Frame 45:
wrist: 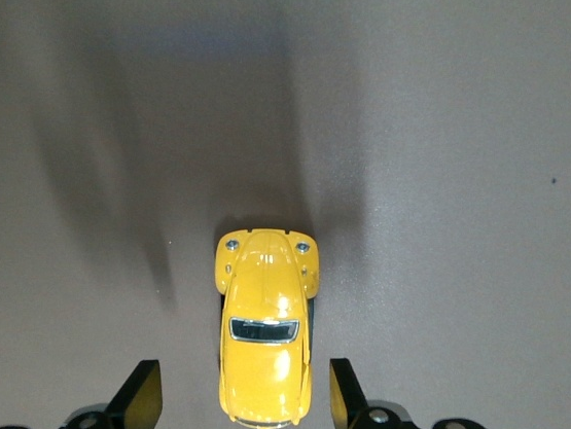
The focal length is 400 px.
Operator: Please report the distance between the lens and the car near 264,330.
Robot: 157 mm
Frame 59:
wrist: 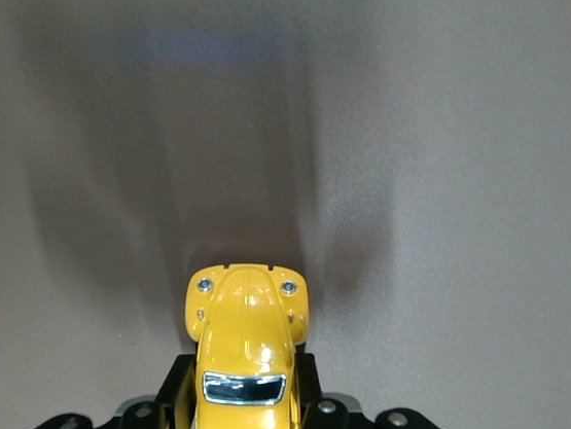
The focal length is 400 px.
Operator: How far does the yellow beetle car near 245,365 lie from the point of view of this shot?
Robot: 134 mm
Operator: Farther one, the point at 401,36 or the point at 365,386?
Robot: The point at 365,386
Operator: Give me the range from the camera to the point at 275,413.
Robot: 133 mm
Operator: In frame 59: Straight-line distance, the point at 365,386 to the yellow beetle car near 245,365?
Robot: 61 mm
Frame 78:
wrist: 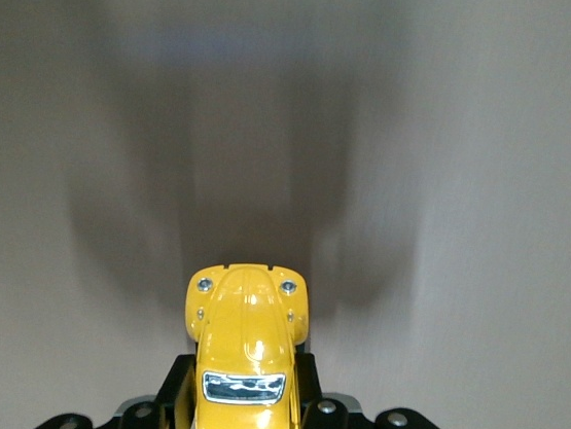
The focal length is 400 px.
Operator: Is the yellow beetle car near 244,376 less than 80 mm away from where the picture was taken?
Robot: No
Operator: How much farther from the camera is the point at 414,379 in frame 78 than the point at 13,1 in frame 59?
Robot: 36 mm
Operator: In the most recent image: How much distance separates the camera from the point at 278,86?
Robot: 147 mm
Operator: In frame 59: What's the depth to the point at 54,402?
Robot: 169 mm
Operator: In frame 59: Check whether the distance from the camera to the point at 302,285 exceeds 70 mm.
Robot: Yes
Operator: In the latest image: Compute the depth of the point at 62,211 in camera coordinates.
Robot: 162 mm
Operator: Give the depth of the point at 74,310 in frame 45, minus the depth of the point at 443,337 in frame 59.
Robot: 35 mm
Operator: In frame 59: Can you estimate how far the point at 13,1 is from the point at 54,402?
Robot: 160 mm
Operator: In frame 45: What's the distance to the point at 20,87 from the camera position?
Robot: 169 mm
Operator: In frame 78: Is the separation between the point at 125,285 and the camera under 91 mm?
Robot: No
